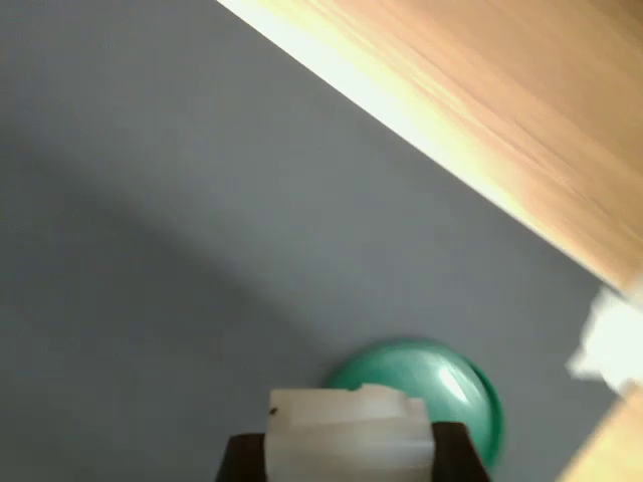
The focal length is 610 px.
Q1. Camera distance of the surface at x=373, y=172 in mm? Format: JSON
A1. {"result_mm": 274}

Q2. How far is the surface at x=475, y=272 away from the surface at x=439, y=33 in mm? Format: JSON
A2. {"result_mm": 109}

Q3. What distance separates the surface at x=582, y=465 from the camera in mm? Format: JSON
A3. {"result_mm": 304}

Q4. Estimate the distance between the camera and the surface at x=475, y=272. I need it in mm. Format: JSON
A4. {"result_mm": 285}

Q5. does the camera sit more than 500 mm from the surface at x=471, y=429
Format: JSON
A5. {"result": false}

Q6. I want to know how far the surface at x=467, y=61 is from the camera. I need it in mm. Format: JSON
A6. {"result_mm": 275}

Q7. What's the distance from my viewpoint to the surface at x=439, y=33 in mm? Format: JSON
A7. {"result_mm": 272}

Q8. i need the depth for the surface at x=557, y=429
I need it in mm. Format: JSON
A8. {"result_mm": 299}

